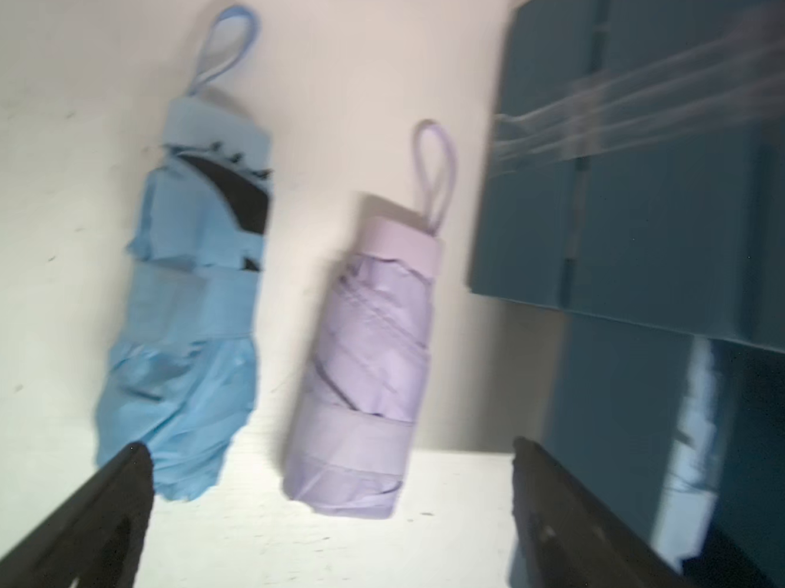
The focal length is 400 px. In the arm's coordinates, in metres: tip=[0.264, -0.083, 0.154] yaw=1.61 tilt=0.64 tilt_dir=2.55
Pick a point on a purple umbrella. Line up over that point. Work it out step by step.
Purple umbrella: at (364, 381)
Where the gripper would land: (251, 353)
Offset right in the image ≈ 0.063 m
Offset up in the image ≈ -0.020 m
Image right, in the arm's axes = (cos(yaw), sin(yaw)) = (cos(1.61), sin(1.61)) = (-0.039, 0.999)
Image up, in the arm's axes = (-sin(yaw), cos(yaw)) = (-0.999, -0.039)
Move = offset right · image right + offset up · image up = 0.063 · (-0.039, 0.999) + (-0.020) · (-0.999, -0.039) = (0.018, 0.064) m
Goal = tip + move = (0.264, -0.083) + (0.018, 0.064) = (0.282, -0.019) m
Length of the move = √(0.018² + 0.064²) = 0.066 m
Lined up already (within 0.02 m)? 0.066 ≥ 0.02, so no
